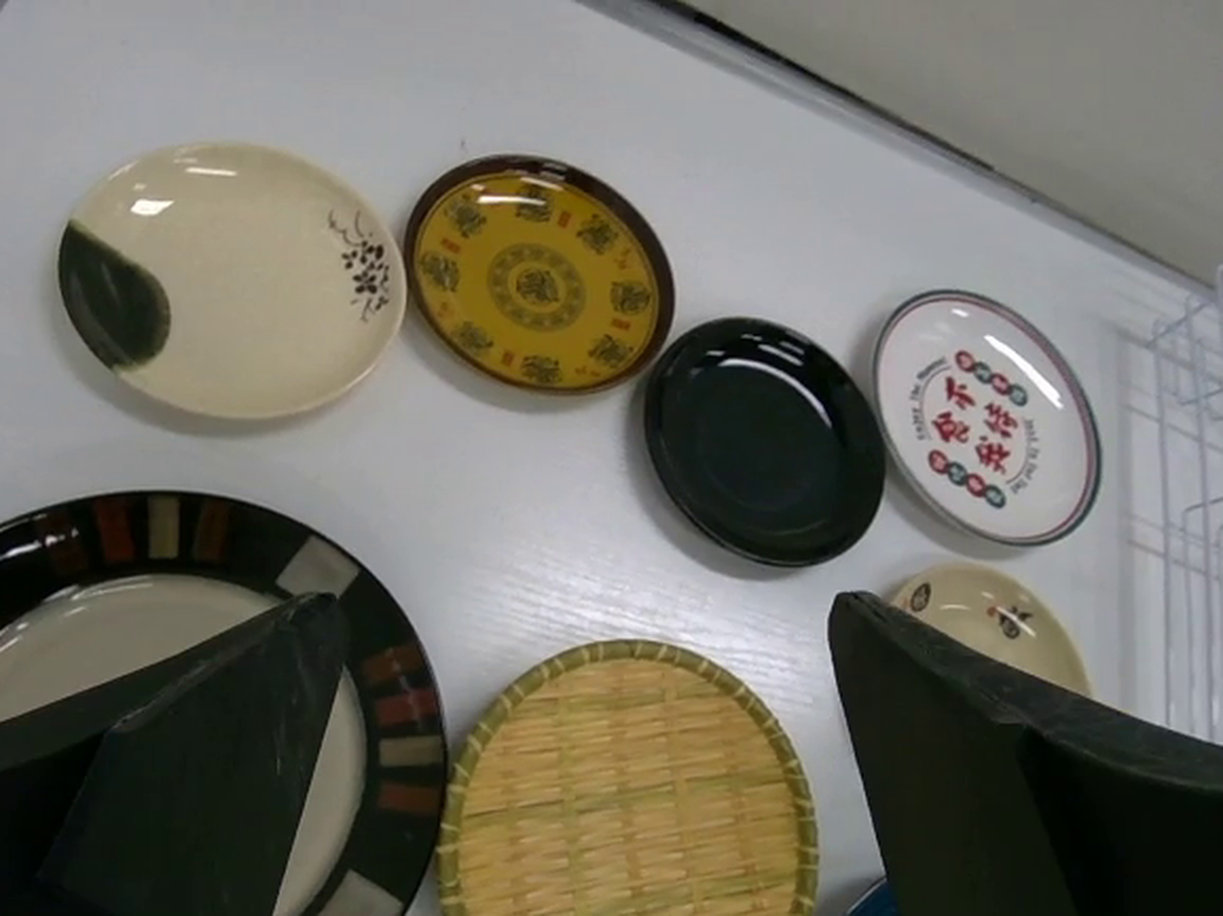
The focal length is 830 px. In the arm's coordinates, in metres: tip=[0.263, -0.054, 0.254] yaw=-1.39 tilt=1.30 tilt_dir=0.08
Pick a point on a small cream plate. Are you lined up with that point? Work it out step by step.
Small cream plate: at (231, 278)
Spot straight below the gripper: (424, 751)
Error right in the image ≈ -0.108 m
Error up in the image ≈ 0.216 m
Image right, in the arm's axes = (cos(yaw), sin(yaw)) = (cos(-1.39), sin(-1.39)) = (0.180, -0.984)
Image up, in the arm's axes = (-sin(yaw), cos(yaw)) = (0.984, 0.180)
Move = error right * image right + error up * image up = -0.108 * (0.180, -0.984) + 0.216 * (0.984, 0.180) = (0.193, 0.145) m
Target = tip + move = (0.263, -0.054) + (0.193, 0.145) = (0.456, 0.091) m
Distance to move = sqrt(0.193^2 + 0.145^2) = 0.241 m
Lined up (within 0.02 m)? 0.241 >= 0.02, so no
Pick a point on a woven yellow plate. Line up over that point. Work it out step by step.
Woven yellow plate: at (625, 849)
Spot straight below the gripper: (424, 751)
Error right in the image ≈ 0.092 m
Error up in the image ≈ -0.037 m
Image right, in the arm's axes = (cos(yaw), sin(yaw)) = (cos(-1.39), sin(-1.39)) = (0.180, -0.984)
Image up, in the arm's axes = (-sin(yaw), cos(yaw)) = (0.984, 0.180)
Move = error right * image right + error up * image up = 0.092 * (0.180, -0.984) + (-0.037) * (0.984, 0.180) = (-0.020, -0.097) m
Target = tip + move = (0.263, -0.054) + (-0.020, -0.097) = (0.243, -0.151) m
Distance to move = sqrt((-0.020)^2 + (-0.097)^2) = 0.099 m
Lined up to begin with (within 0.02 m)? 0.099 >= 0.02, so no
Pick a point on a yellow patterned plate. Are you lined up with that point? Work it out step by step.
Yellow patterned plate: at (540, 273)
Spot straight below the gripper: (424, 751)
Error right in the image ≈ 0.043 m
Error up in the image ≈ 0.256 m
Image right, in the arm's axes = (cos(yaw), sin(yaw)) = (cos(-1.39), sin(-1.39)) = (0.180, -0.984)
Image up, in the arm's axes = (-sin(yaw), cos(yaw)) = (0.984, 0.180)
Move = error right * image right + error up * image up = 0.043 * (0.180, -0.984) + 0.256 * (0.984, 0.180) = (0.260, 0.004) m
Target = tip + move = (0.263, -0.054) + (0.260, 0.004) = (0.523, -0.050) m
Distance to move = sqrt(0.260^2 + 0.004^2) = 0.260 m
Lined up (within 0.02 m)? 0.260 >= 0.02, so no
